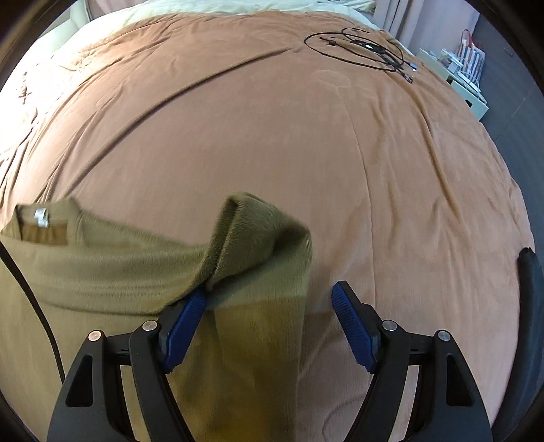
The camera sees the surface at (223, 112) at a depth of 21 centimeters.
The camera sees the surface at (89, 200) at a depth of 17 centimeters.
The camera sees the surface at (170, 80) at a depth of 26 centimeters.
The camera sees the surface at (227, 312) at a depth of 14 centimeters.
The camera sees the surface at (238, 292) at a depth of 14 centimeters.
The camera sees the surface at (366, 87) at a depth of 27 centimeters.
